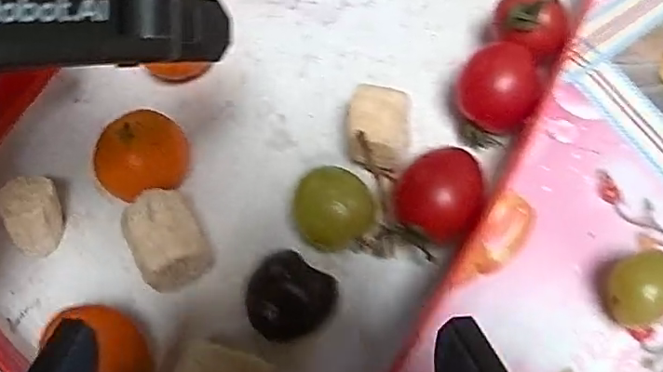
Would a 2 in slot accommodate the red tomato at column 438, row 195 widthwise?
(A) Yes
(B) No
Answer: (A) Yes
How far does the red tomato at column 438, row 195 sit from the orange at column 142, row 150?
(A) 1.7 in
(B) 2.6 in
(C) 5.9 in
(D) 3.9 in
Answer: (D) 3.9 in
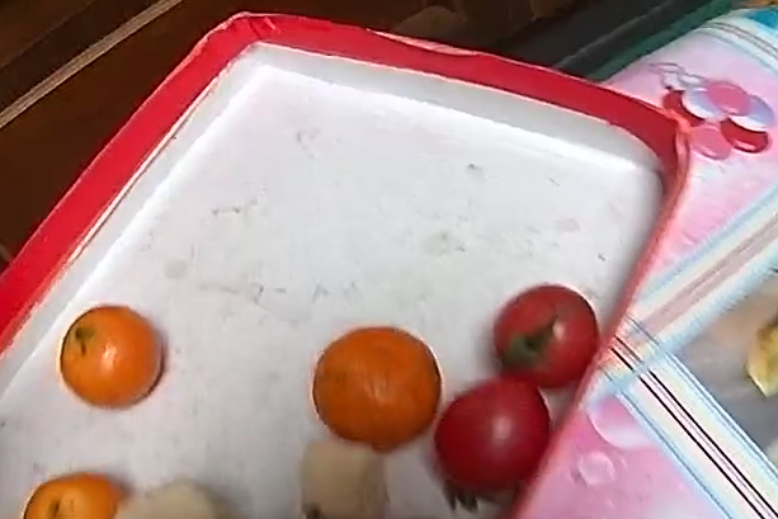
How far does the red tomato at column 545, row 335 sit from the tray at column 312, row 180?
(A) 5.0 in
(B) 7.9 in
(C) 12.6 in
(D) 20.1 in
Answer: (A) 5.0 in
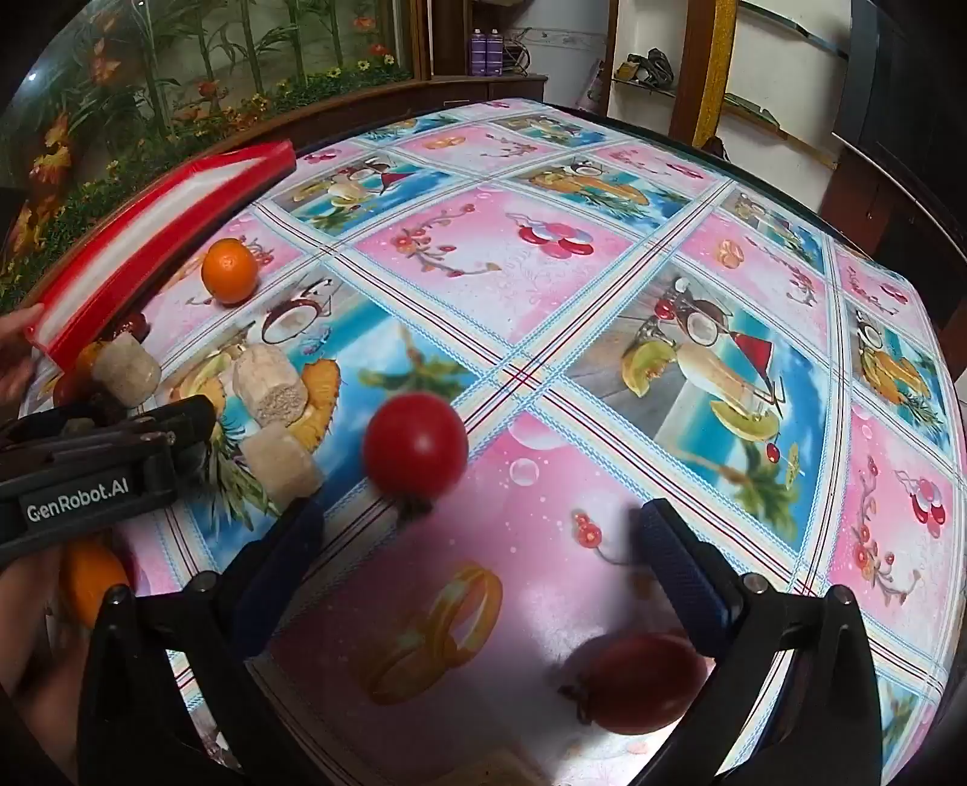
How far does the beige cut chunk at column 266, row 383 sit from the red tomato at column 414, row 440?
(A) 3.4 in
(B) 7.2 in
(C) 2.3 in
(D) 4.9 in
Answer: (C) 2.3 in
